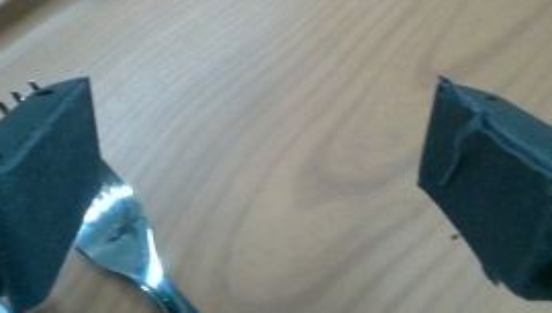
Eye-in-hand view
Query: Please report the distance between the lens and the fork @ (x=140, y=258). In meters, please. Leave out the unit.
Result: 0.137
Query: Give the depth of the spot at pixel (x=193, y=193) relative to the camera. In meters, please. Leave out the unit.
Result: 0.150
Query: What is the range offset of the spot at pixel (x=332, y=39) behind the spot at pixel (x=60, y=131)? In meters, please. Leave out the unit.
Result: 0.100
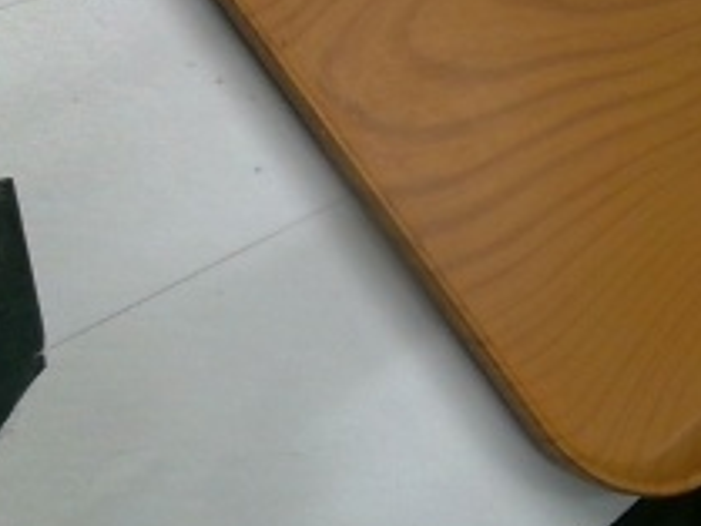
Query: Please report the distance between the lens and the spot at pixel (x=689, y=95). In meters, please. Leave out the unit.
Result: 0.244
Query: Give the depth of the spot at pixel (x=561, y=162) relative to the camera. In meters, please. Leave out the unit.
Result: 0.218
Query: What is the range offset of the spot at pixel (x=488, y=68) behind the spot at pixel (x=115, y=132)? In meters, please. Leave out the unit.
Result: 0.038
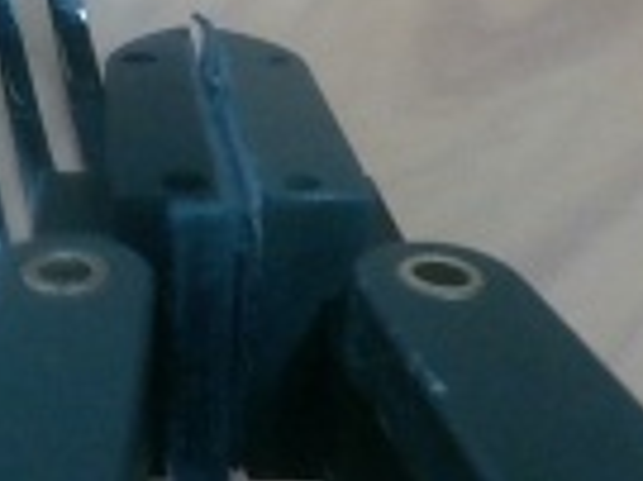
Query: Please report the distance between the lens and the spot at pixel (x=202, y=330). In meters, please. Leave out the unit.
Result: 0.085
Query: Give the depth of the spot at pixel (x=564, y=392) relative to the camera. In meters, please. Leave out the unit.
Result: 0.072
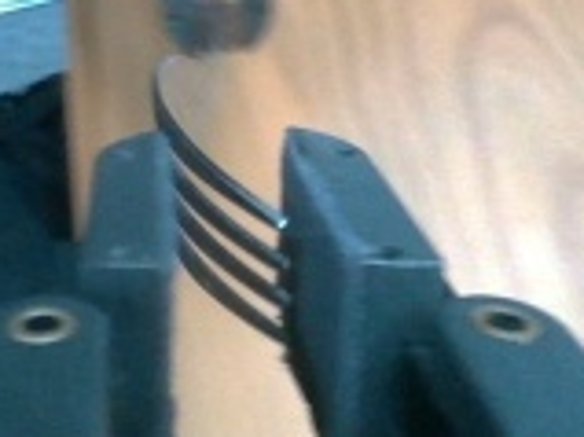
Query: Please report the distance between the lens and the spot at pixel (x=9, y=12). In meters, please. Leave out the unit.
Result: 1.605
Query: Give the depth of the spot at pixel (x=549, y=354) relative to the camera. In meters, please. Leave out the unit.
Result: 0.072
